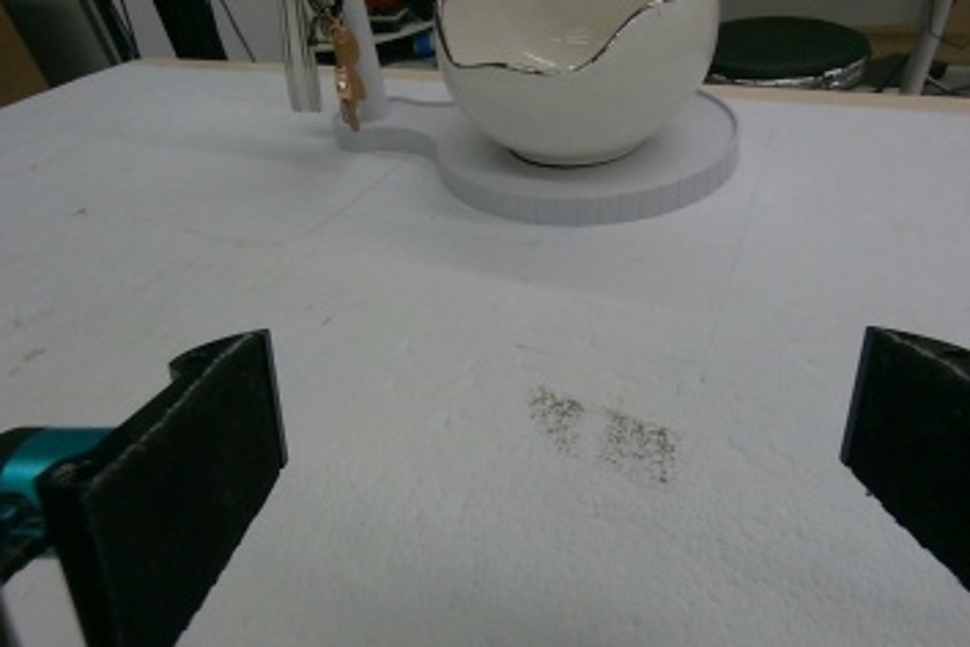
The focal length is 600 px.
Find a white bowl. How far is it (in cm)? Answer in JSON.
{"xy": [574, 75], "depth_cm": 24.7}
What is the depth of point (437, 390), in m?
0.211
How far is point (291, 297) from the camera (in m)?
0.264
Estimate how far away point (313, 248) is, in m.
0.295
